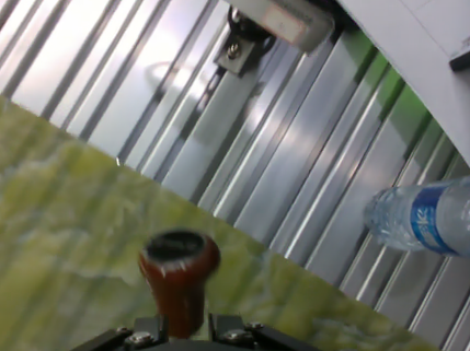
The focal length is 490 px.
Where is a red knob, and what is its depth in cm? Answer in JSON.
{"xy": [179, 257], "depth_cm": 26.9}
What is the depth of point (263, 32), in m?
0.437
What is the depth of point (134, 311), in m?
0.454
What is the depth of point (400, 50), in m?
0.439
